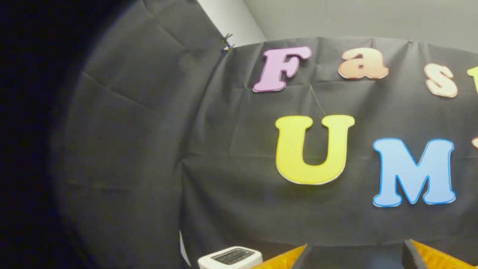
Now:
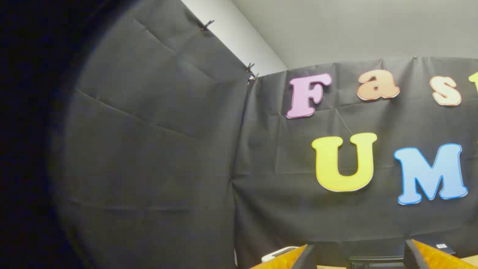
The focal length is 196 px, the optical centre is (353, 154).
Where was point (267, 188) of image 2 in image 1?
[218, 172]
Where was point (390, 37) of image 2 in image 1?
[384, 25]
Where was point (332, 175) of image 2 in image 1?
[295, 163]
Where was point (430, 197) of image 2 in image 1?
[412, 200]
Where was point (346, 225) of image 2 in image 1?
[305, 226]
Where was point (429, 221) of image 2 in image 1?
[407, 228]
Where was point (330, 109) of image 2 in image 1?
[303, 85]
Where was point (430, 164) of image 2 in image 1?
[416, 160]
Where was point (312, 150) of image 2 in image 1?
[275, 130]
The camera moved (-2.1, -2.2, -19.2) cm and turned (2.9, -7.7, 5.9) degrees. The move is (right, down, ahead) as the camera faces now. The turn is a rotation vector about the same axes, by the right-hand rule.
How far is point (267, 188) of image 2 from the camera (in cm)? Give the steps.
Same point in image 1: (218, 172)
Lens distortion: too large to triangulate
Depth ≈ 102.3 cm
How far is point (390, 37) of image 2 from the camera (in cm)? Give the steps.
Same point in image 1: (384, 25)
Lens distortion: too large to triangulate
Depth ≈ 231.3 cm
